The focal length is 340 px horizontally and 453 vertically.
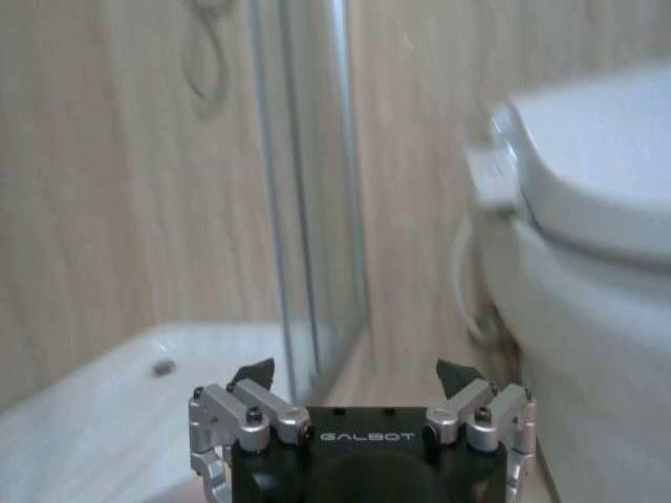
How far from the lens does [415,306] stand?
0.992m

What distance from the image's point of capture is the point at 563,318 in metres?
0.466

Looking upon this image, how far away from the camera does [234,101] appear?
110.1 cm

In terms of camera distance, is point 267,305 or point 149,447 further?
point 267,305

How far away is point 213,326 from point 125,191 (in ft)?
1.559

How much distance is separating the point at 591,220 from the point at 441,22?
0.628 meters

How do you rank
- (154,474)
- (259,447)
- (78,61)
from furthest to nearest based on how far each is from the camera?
(78,61), (154,474), (259,447)

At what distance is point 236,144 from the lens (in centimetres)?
111.6

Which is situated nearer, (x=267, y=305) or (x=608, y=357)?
(x=608, y=357)

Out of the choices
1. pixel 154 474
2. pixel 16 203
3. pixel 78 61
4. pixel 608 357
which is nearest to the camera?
pixel 608 357

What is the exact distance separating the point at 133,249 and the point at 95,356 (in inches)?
11.73

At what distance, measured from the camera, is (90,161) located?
3.526 ft

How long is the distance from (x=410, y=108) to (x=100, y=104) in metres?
1.010

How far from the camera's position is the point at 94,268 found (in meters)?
1.071

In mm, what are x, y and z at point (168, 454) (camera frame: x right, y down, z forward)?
(-365, 315, 713)

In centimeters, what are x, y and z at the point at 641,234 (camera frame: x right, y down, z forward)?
(32.5, -1.8, 36.2)

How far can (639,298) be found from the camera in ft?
1.230

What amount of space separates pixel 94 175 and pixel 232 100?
481 millimetres

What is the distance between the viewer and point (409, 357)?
40.40 inches

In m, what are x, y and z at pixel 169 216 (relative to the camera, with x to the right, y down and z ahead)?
(-0.617, -0.109, 1.220)

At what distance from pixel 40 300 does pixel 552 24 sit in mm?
1444

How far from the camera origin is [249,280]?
1.172m
